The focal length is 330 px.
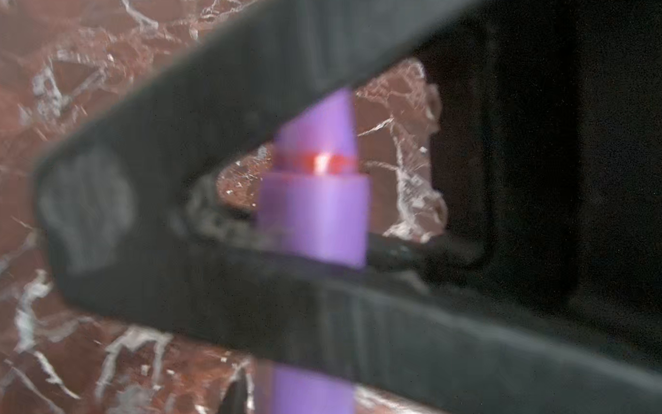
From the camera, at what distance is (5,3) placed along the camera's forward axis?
0.268 metres

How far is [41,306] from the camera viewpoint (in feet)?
0.524

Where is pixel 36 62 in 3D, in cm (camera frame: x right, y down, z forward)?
(-25.2, -11.6, 24.5)

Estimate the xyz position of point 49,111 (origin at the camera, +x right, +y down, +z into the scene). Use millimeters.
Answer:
(-221, -70, 225)

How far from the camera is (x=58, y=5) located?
0.955 ft

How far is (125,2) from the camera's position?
0.329 meters

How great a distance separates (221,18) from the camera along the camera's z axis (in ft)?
1.217

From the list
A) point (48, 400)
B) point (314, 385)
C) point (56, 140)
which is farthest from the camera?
point (56, 140)

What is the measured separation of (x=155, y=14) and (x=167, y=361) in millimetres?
337

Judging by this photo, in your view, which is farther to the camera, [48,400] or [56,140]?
[56,140]

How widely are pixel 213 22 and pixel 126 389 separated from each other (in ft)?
1.166

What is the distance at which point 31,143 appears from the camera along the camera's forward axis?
0.207 m

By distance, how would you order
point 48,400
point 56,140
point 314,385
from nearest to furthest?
1. point 314,385
2. point 48,400
3. point 56,140

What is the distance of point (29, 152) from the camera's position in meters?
0.202

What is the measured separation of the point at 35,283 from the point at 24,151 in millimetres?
99

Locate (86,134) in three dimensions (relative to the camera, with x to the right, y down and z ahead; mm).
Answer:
(-30, -8, 36)

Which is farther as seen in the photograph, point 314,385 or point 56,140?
point 56,140

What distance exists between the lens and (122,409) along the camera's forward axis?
5.97 inches

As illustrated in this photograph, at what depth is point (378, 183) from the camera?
0.311 metres

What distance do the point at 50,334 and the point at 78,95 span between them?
0.185 meters

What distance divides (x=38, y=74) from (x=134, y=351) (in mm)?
235

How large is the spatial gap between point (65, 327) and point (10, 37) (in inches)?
10.21

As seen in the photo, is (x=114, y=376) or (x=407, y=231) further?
(x=407, y=231)
